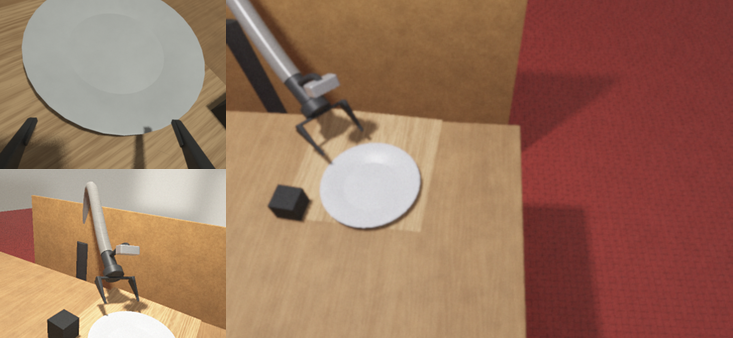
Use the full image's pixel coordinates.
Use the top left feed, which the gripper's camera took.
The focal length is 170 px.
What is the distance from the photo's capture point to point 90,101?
0.562 ft

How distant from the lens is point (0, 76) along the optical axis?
17.7 cm

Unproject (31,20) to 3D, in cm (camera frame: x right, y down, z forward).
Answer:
(-9.3, -7.3, 19.4)

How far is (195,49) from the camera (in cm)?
22.0

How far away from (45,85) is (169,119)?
0.125 meters

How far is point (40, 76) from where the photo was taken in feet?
0.554

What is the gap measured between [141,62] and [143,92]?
40mm

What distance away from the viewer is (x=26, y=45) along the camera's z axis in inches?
7.06

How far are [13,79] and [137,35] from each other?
0.157 metres

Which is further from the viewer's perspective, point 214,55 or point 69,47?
point 214,55

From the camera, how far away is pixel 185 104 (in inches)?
7.19

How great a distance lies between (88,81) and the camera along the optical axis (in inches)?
7.39

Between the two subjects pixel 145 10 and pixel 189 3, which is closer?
pixel 145 10

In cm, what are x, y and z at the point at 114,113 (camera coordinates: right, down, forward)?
(0.1, 2.8, 16.9)

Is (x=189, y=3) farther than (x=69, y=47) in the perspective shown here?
Yes

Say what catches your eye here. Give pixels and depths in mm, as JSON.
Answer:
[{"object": "plate", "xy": [113, 59], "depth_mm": 206}]

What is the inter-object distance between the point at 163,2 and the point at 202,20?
74 mm

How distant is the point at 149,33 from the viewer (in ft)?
0.770
